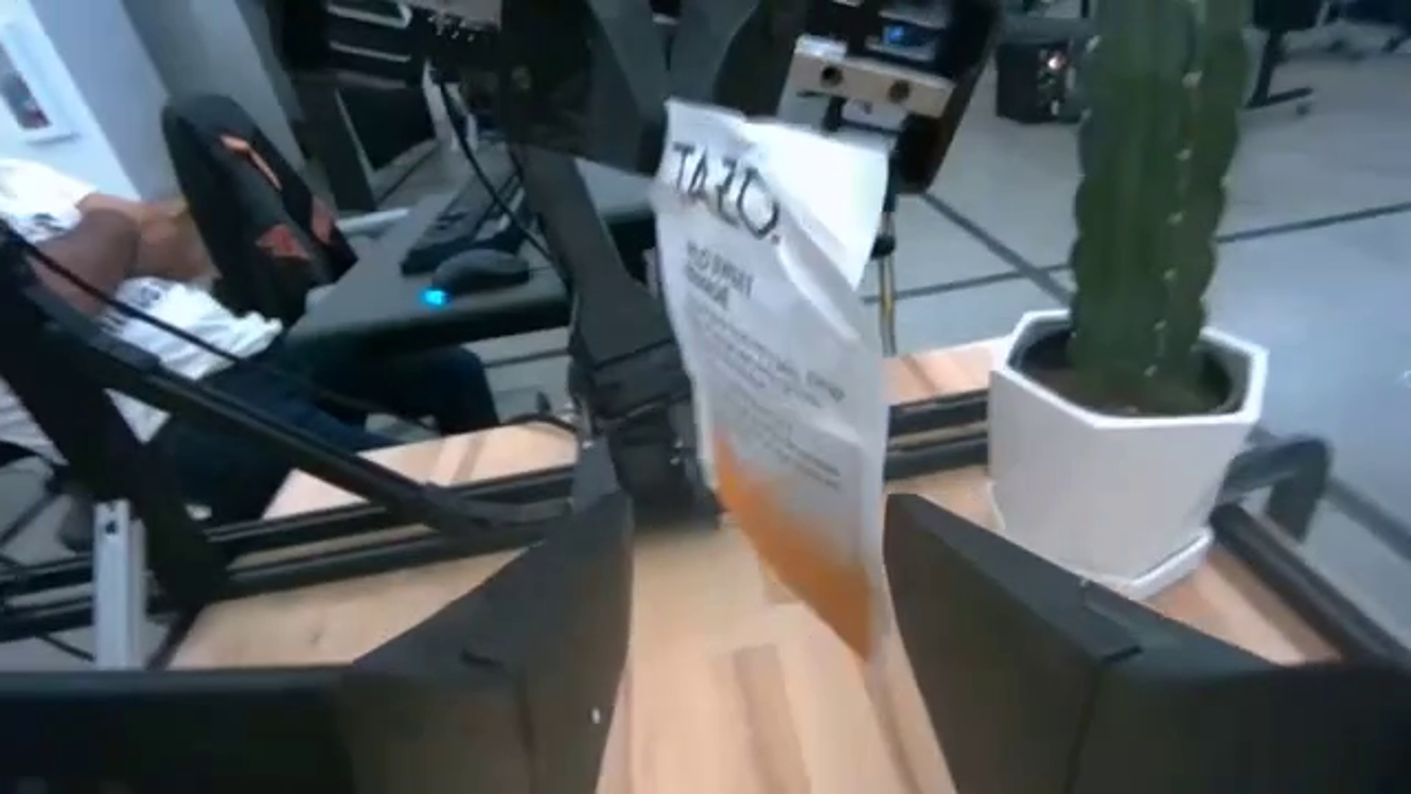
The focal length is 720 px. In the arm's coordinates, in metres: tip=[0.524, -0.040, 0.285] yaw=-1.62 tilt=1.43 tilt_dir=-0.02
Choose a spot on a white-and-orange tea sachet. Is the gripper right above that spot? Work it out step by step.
White-and-orange tea sachet: pixel (772, 331)
Going straight down, the gripper lands: below the picture
Gap right in the picture ≈ 0.005 m
Gap up in the picture ≈ 0.024 m
Picture right, in the arm's axes = (cos(yaw), sin(yaw)) = (cos(-1.62), sin(-1.62)) = (-0.049, -0.999)
Picture up, in the arm's axes = (-sin(yaw), cos(yaw)) = (0.999, -0.049)
Move = gap right × picture right + gap up × picture up = 0.005 × (-0.049, -0.999) + 0.024 × (0.999, -0.049) = (0.024, -0.006) m
Goal = tip + move = (0.524, -0.040) + (0.024, -0.006) = (0.548, -0.046) m
Distance to move = √(0.024² + (-0.006)²) = 0.025 m
Lined up (within 0.02 m)? 0.025 ≥ 0.02, so no
